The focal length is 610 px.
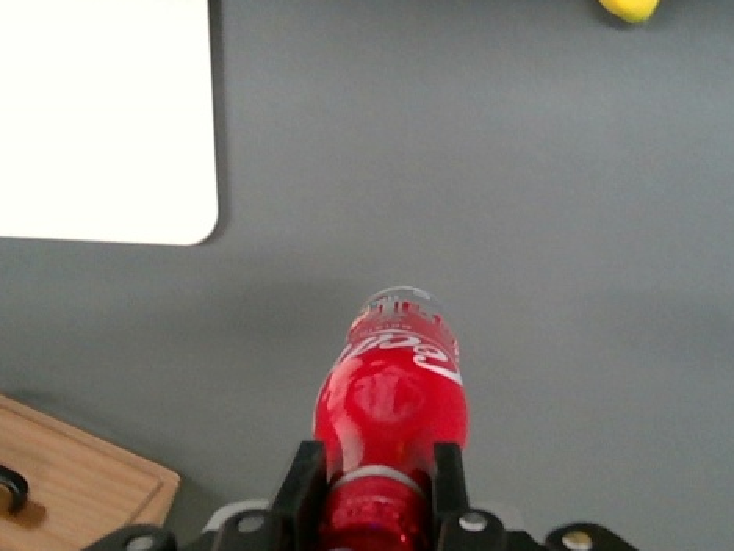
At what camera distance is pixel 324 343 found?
0.595m

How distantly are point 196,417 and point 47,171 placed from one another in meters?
0.277

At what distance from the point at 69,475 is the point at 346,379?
0.541 m

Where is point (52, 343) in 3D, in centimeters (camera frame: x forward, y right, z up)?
(62.8, -31.6, -6.9)

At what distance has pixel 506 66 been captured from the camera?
512 mm

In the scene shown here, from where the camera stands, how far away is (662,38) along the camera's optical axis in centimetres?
49.1

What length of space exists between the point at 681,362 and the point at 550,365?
0.126 meters

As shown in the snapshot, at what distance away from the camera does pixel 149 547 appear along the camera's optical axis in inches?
4.19

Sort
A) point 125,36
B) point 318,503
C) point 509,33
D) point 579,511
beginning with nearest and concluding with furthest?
point 318,503 < point 509,33 < point 125,36 < point 579,511

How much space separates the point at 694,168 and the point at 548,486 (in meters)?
0.343

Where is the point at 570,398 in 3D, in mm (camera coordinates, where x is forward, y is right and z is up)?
(582, 201, -121)

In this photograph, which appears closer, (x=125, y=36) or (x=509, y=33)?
(x=509, y=33)

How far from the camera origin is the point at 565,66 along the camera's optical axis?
19.92 inches

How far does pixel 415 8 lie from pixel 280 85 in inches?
5.29

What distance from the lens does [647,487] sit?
1.964 feet

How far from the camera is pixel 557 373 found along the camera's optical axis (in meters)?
0.577

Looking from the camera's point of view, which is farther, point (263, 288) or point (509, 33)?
point (263, 288)

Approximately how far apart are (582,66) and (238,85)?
0.302 metres

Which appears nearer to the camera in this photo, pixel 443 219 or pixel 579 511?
pixel 443 219

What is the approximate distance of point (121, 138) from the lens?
56.4 cm

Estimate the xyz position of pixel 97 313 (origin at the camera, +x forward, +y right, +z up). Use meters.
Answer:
(0.613, -0.265, -0.038)

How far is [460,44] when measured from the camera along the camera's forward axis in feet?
1.678

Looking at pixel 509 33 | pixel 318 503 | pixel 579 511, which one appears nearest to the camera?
pixel 318 503
